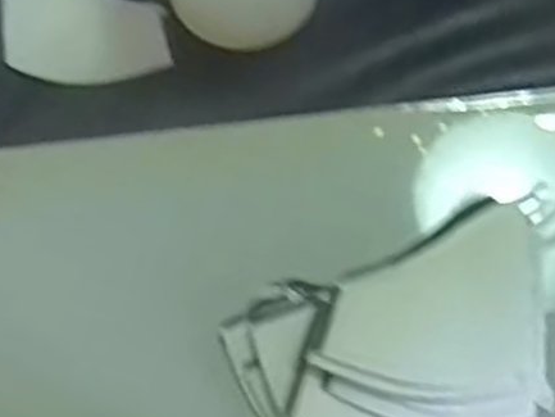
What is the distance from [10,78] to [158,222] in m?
0.093

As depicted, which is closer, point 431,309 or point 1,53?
point 431,309

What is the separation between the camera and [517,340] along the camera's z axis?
0.337 meters

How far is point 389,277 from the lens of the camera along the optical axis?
0.349 metres

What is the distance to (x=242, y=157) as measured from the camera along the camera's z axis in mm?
391

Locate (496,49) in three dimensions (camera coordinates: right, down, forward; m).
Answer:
(0.094, -0.069, 0.414)

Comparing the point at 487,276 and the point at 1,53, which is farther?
the point at 1,53

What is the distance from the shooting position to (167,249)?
1.257 ft

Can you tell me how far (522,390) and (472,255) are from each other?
5.1 cm

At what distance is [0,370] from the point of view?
36.4 cm

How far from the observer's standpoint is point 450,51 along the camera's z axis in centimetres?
41.6

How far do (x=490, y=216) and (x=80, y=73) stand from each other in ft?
0.596

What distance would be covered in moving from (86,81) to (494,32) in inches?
7.01

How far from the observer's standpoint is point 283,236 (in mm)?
383

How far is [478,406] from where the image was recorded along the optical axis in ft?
1.071

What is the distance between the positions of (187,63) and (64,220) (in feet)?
0.289

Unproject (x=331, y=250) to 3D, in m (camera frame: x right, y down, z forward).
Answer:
(0.021, 0.017, 0.380)

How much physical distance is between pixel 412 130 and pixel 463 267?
0.209 feet

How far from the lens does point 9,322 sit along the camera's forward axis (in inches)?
14.48

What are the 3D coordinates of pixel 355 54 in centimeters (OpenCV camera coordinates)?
(3.4, -6.7, 41.6)
